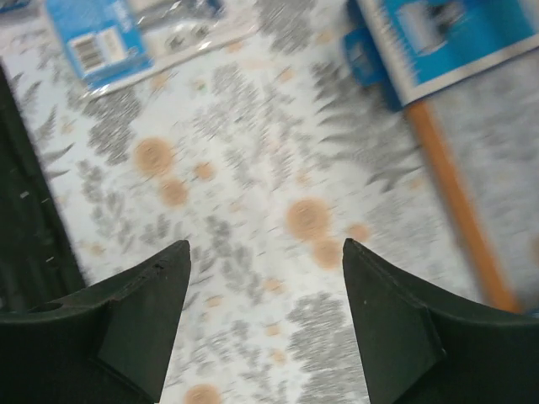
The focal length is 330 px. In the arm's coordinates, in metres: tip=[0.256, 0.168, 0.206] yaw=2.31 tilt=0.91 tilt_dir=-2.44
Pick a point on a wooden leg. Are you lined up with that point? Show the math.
Wooden leg: at (429, 132)
Spot straight below the gripper: (260, 231)
Offset right in the image: about 0.168 m
Offset up in the image: about 0.098 m
Image right, in the arm's axes = (cos(yaw), sin(yaw)) = (cos(2.31), sin(2.31)) = (-0.674, 0.739)
Image up, in the arm's axes = (-sin(yaw), cos(yaw)) = (-0.739, -0.674)
Move = offset right * image right + offset up * image up = 0.168 * (-0.674, 0.739) + 0.098 * (-0.739, -0.674) = (-0.186, 0.058) m
New position = tip + move = (0.256, 0.168) + (-0.186, 0.058) = (0.070, 0.226) m
Distance to move = sqrt((-0.186)^2 + 0.058^2) = 0.195 m
Lined up (within 0.02 m)? 0.195 >= 0.02, so no
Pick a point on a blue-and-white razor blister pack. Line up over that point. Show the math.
Blue-and-white razor blister pack: at (119, 42)
Spot straight below the gripper: (260, 231)
Offset right in the image: about -0.135 m
Offset up in the image: about 0.181 m
Image right, in the arm's axes = (cos(yaw), sin(yaw)) = (cos(2.31), sin(2.31)) = (-0.674, 0.739)
Image up, in the arm's axes = (-sin(yaw), cos(yaw)) = (-0.739, -0.674)
Move = offset right * image right + offset up * image up = -0.135 * (-0.674, 0.739) + 0.181 * (-0.739, -0.674) = (-0.043, -0.222) m
New position = tip + move = (0.256, 0.168) + (-0.043, -0.222) = (0.213, -0.054) m
Distance to move = sqrt((-0.043)^2 + (-0.222)^2) = 0.226 m
Already lined up (within 0.02 m)? 0.226 >= 0.02, so no
